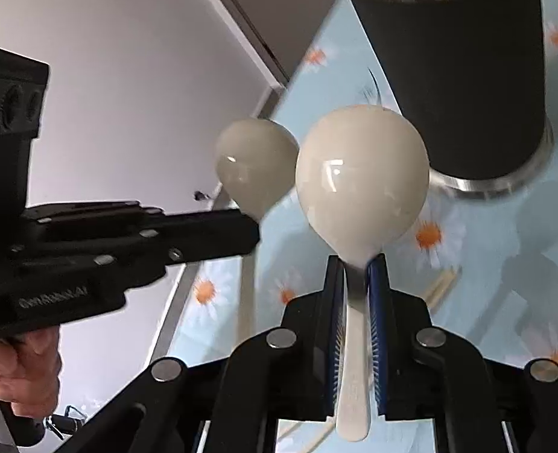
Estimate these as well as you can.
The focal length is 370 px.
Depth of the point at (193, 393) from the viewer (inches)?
The depth is 3.0 in.
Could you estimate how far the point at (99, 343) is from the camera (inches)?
50.9 in from the camera.
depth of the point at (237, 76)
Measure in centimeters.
173.4 cm or so.
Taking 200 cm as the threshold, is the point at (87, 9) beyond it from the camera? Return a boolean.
False
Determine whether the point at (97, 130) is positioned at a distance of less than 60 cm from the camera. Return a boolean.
False
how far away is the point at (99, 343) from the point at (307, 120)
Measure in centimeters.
Just about 132.2 cm.
